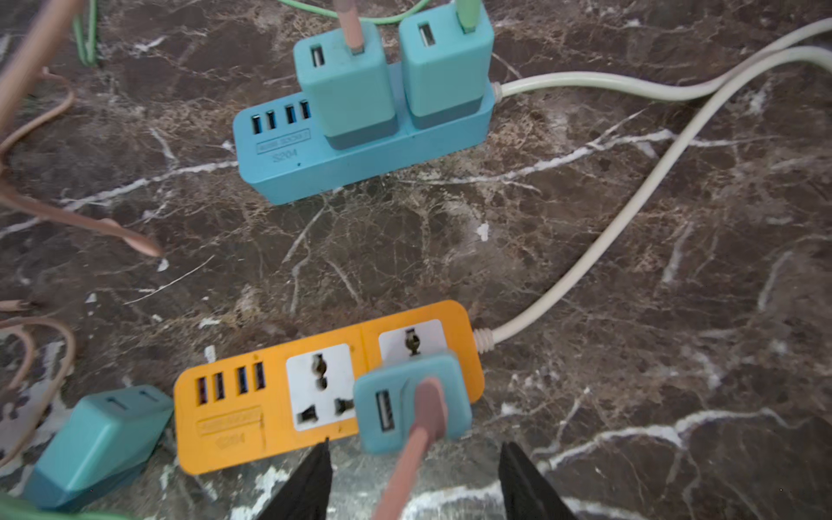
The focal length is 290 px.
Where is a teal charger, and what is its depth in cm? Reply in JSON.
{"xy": [446, 55], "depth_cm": 12.9}
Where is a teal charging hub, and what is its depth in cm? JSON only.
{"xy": [293, 167], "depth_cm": 17.3}
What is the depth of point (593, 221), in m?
0.19
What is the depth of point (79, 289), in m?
0.20
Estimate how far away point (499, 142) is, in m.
0.20
